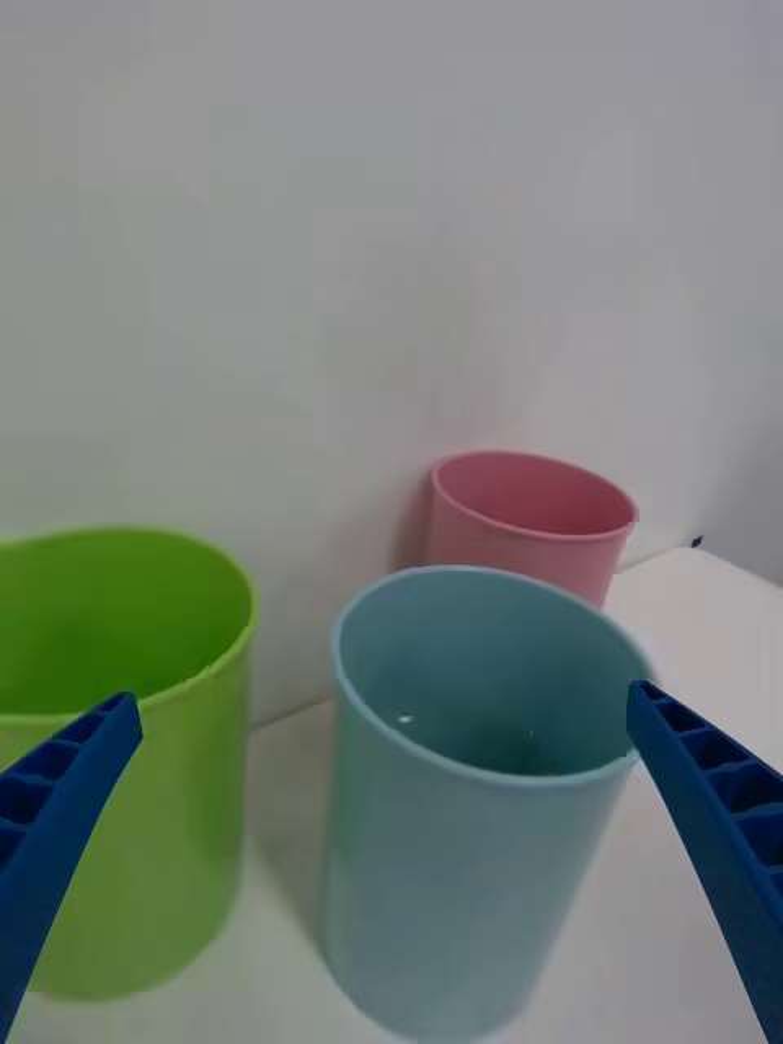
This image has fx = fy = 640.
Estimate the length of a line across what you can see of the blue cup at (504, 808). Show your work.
True size ≈ 13.4 cm
Endpoints: (330, 799), (610, 814)
Size in the image = √((610 - 330)² + (814 - 799)²) = 280 px
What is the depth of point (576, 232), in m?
0.525
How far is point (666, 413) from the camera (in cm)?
73.9
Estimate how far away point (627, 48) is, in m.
0.474
